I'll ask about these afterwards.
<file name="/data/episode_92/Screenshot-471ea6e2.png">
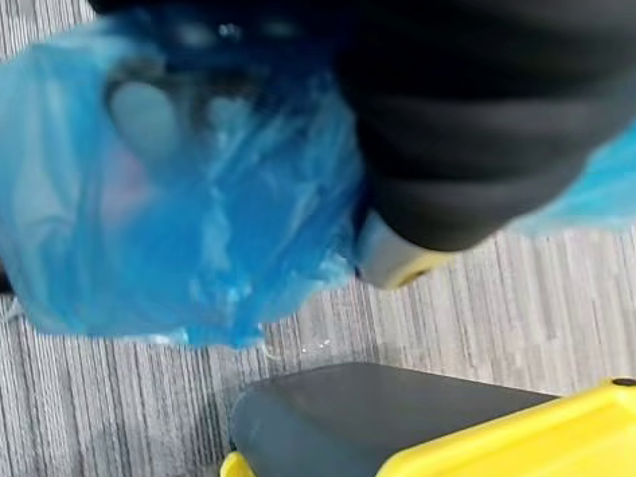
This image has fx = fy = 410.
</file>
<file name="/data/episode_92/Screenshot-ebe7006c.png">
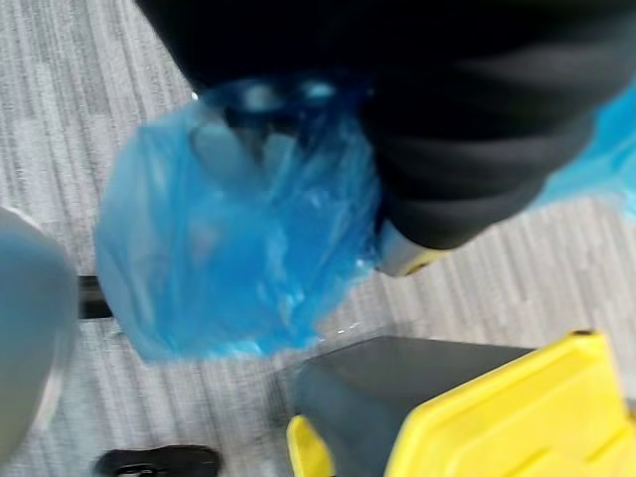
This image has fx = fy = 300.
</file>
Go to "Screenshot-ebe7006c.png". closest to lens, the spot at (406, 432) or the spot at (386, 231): spot at (386, 231)
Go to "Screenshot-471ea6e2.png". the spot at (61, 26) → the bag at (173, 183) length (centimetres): 63
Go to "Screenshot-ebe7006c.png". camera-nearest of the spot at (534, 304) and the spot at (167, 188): spot at (167, 188)
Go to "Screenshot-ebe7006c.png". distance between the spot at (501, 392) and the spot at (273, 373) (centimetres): 42
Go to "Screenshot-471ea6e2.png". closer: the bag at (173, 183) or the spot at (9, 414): bag at (173, 183)
